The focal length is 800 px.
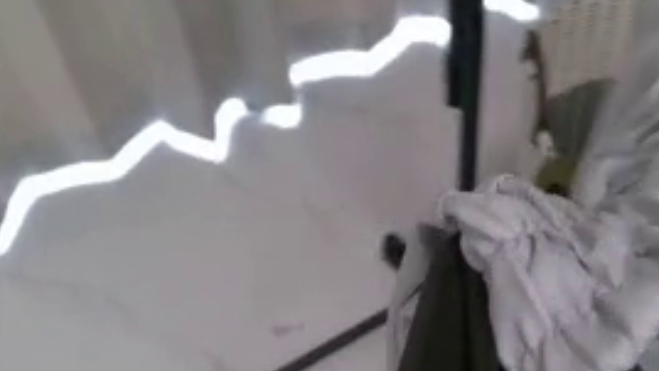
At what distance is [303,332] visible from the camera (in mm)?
1251

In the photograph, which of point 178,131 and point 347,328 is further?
point 178,131

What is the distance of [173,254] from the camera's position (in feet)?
4.545

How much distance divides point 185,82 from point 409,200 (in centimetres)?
44.5

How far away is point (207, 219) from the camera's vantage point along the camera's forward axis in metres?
1.435

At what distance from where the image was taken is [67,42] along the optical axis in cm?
135.3

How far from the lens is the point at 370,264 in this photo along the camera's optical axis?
1336 mm

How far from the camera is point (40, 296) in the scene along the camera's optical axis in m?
1.342

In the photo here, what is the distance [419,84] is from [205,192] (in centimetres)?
49.9

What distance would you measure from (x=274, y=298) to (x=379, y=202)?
0.890 feet

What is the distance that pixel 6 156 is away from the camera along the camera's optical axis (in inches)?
55.55

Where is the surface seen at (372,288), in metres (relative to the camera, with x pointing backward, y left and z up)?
(-1.299, -0.075, -0.170)

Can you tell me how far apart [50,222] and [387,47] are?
0.743 meters

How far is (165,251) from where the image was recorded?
1.391m

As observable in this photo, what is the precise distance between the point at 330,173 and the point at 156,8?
40.5 cm

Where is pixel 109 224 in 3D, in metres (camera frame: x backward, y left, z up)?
(-1.441, 0.374, -0.073)

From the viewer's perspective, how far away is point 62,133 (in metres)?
1.440

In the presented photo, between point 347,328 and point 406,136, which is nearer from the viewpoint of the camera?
point 347,328

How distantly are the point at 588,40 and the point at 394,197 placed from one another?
0.475m

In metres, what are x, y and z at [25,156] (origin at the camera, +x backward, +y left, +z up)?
(-1.435, 0.506, 0.045)
